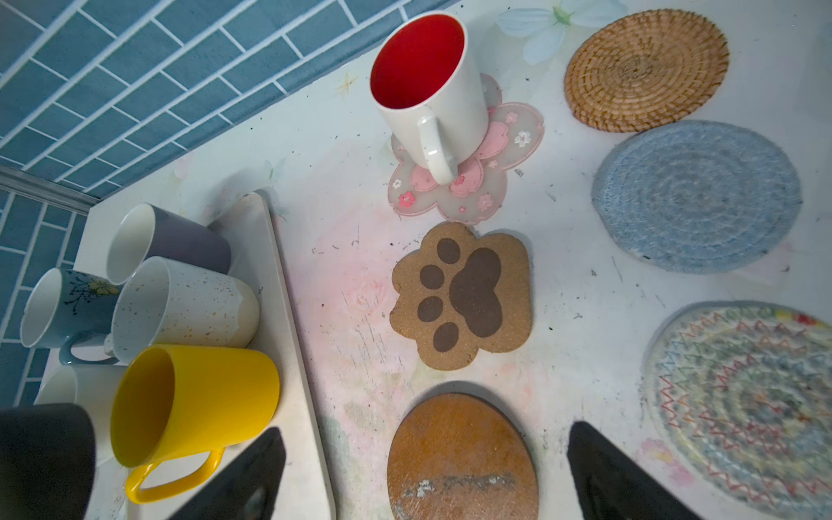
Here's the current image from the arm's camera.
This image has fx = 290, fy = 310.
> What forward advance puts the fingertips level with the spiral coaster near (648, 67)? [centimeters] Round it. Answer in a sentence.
The axial distance from the jaws to the spiral coaster near (648, 67) is 22cm.
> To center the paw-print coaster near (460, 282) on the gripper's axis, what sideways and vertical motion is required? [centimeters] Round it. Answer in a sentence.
Aligning the claw with the paw-print coaster near (460, 282) in the tool frame takes 3cm right and 3cm down.
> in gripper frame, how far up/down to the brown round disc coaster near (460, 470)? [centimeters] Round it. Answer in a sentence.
The up/down move of the end effector in its own frame that lines it up with the brown round disc coaster near (460, 470) is 12cm down.
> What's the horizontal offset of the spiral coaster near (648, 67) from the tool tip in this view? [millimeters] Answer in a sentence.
Relative to the jaws, the side-to-side position of the spiral coaster near (648, 67) is 182mm right.
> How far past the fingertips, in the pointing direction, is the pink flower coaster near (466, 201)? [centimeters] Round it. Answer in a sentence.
The approach depth from the fingertips to the pink flower coaster near (466, 201) is about 21cm.
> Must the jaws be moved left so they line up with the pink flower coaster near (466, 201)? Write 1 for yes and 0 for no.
0
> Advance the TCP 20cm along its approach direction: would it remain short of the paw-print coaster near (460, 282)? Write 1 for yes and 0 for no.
0
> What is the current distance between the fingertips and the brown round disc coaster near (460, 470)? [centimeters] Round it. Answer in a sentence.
The brown round disc coaster near (460, 470) lies roughly 14cm from the fingertips.
